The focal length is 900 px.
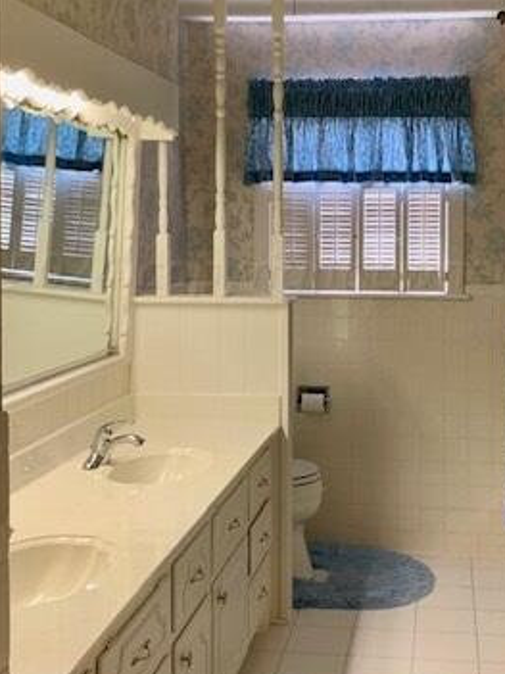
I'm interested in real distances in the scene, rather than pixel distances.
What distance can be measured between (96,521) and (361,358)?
2179mm

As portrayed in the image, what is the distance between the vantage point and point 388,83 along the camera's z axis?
4.04 meters

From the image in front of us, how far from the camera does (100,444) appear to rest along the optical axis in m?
2.74

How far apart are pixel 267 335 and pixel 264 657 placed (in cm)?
113

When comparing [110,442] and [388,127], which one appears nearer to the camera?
[110,442]

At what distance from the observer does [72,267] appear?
9.74 feet

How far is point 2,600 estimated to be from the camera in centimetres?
123

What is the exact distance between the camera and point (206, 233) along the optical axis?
431cm

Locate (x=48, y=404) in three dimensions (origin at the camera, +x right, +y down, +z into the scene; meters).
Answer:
(-0.60, 0.19, 2.75)

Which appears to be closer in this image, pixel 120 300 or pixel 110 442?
pixel 110 442

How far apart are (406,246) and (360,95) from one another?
2.40ft

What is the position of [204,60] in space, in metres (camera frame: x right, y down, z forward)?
(-0.23, -1.31, 4.23)

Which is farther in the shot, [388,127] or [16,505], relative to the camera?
[388,127]

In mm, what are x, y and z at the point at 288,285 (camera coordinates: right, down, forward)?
(174, -247, 4276)

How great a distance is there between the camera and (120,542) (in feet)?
6.84

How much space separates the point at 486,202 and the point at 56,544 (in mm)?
2681

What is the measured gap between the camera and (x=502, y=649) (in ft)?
10.7

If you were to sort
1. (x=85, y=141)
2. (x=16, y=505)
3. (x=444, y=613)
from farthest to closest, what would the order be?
(x=444, y=613) → (x=85, y=141) → (x=16, y=505)

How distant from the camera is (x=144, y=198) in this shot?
3662 mm

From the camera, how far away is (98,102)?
8.95ft

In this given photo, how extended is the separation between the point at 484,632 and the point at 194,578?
5.22 feet

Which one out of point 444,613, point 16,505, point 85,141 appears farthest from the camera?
point 444,613

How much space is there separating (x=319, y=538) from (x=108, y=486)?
2037mm
